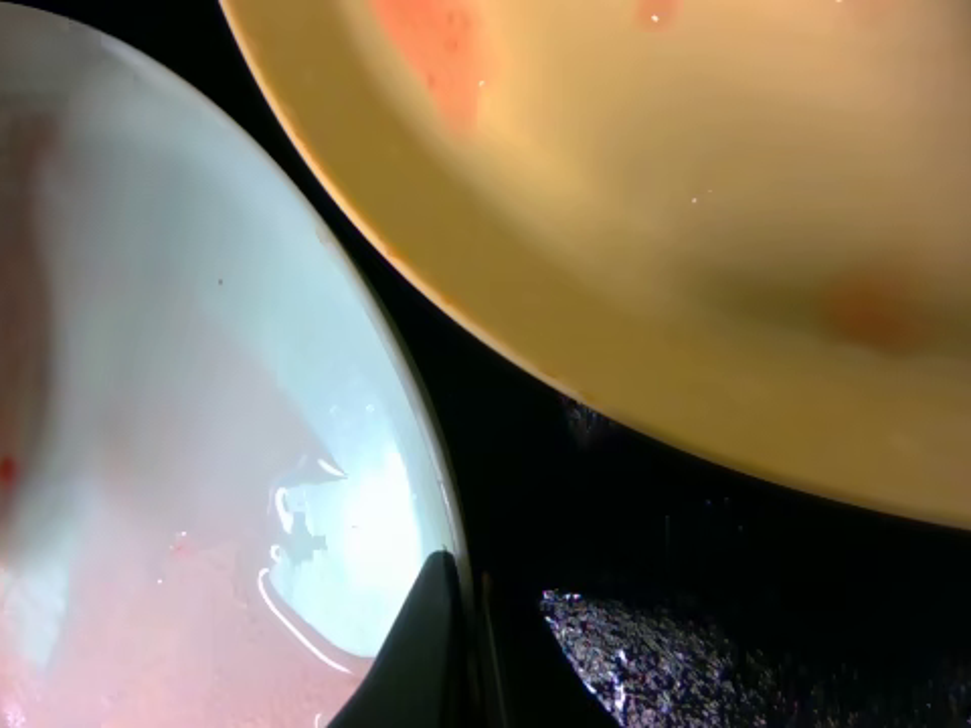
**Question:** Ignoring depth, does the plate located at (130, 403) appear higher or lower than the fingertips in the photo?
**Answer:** The plate located at (130, 403) is higher in the photo.

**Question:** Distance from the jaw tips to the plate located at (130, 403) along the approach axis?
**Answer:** About 32 mm, forward only.

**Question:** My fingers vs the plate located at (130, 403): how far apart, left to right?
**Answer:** 58 mm to the left or so.

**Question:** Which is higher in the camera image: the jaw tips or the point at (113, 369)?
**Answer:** The point at (113, 369) is higher in the camera image.

